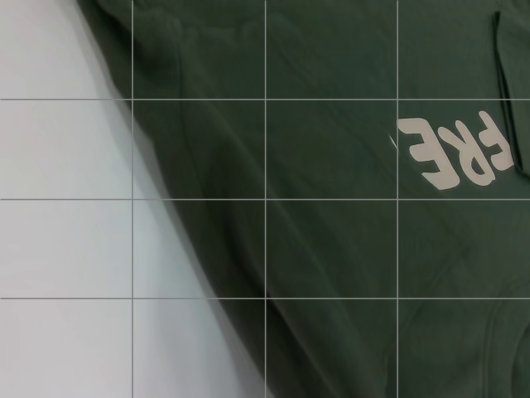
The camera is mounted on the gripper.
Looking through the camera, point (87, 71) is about 9 inches away.
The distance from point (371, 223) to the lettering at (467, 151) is 5 inches.
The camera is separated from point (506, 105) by 16 inches.
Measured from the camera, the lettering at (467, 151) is 14 inches away.
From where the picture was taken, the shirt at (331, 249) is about 10 inches away.
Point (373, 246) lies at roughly 10 inches from the camera.
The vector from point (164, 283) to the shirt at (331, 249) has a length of 3 inches.
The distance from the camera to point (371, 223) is 11 inches.
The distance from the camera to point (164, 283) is 8 inches.
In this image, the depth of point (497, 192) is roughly 14 inches.
